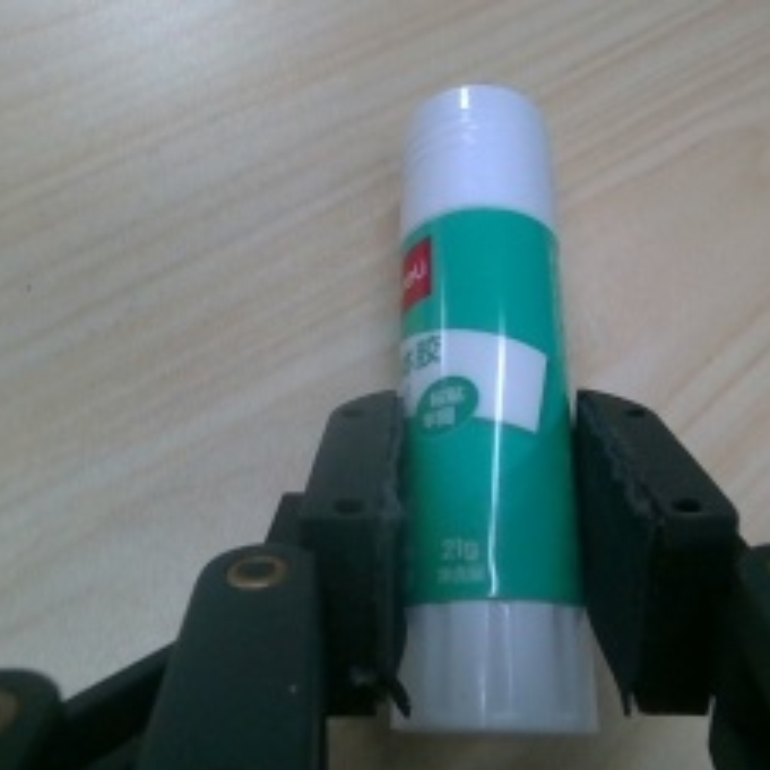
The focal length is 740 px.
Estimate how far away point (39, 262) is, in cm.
12.6
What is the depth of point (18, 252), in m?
0.126
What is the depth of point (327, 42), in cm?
15.4
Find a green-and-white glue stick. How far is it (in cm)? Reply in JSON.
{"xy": [493, 669], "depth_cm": 7.9}
